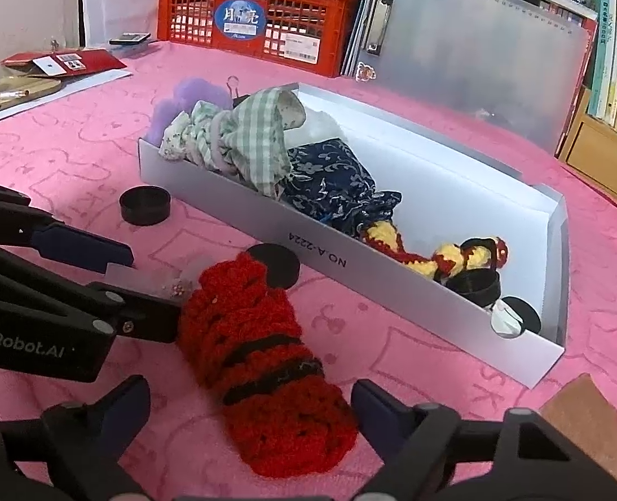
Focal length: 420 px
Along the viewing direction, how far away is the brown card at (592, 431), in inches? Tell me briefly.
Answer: The z-distance from the camera to the brown card at (592, 431) is 7.4 in.
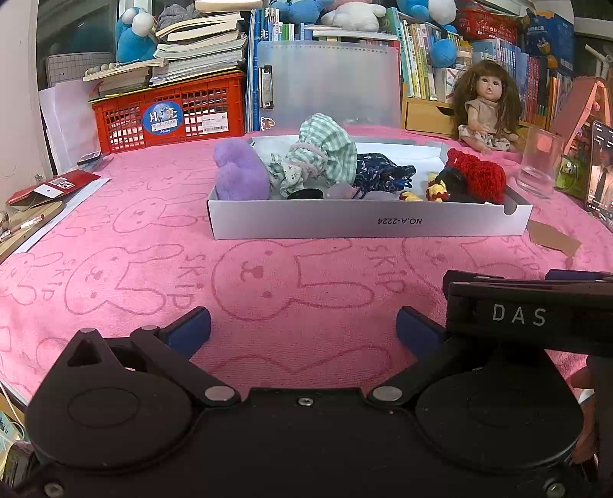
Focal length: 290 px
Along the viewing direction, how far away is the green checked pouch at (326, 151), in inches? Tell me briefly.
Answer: The z-distance from the camera to the green checked pouch at (326, 151) is 10.8 in.
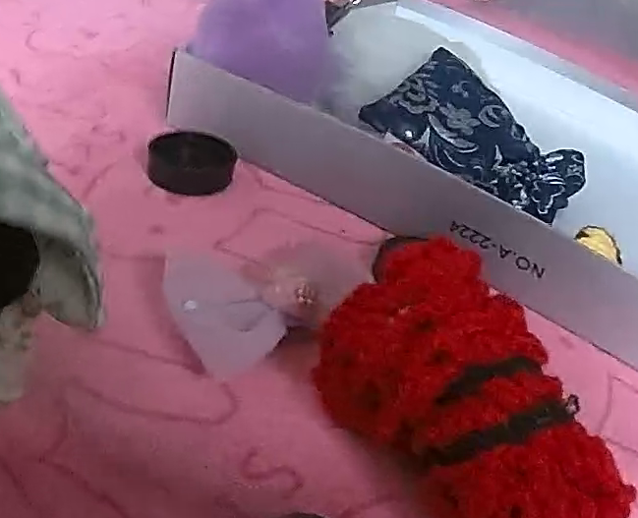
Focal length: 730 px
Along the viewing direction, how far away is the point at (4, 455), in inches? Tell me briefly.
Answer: The z-distance from the camera to the point at (4, 455) is 6.6 in.
